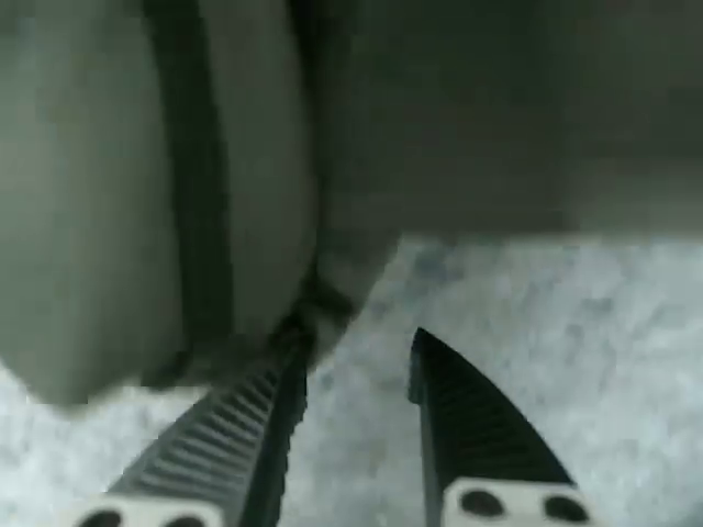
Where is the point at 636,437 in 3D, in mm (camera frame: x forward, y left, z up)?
(155, -91, -54)

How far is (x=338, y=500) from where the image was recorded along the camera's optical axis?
0.177 m

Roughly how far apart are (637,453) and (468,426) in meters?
0.105

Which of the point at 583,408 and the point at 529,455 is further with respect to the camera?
the point at 583,408

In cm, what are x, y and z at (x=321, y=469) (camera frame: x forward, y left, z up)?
(16.9, 0.7, -7.0)

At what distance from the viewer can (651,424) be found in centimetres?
14.9

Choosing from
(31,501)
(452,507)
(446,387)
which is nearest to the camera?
(452,507)

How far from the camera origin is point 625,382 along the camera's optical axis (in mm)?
133

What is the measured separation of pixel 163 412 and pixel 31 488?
54 mm

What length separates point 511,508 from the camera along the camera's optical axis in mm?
72

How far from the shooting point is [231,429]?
0.307ft

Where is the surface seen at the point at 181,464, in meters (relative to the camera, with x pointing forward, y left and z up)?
(0.085, 0.027, -0.034)

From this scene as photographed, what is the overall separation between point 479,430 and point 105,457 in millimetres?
113

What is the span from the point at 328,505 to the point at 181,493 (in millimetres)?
112

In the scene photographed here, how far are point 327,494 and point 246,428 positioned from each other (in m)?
0.097

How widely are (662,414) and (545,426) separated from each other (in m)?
0.033

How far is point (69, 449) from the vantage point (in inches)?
5.68

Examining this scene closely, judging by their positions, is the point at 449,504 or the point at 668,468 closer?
the point at 449,504

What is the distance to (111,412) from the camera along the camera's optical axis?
13.9 cm

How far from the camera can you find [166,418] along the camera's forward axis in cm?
14.3

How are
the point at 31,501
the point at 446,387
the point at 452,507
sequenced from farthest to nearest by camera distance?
1. the point at 31,501
2. the point at 446,387
3. the point at 452,507

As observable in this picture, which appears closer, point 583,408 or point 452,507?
point 452,507

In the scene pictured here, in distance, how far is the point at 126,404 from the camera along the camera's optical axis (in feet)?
0.455
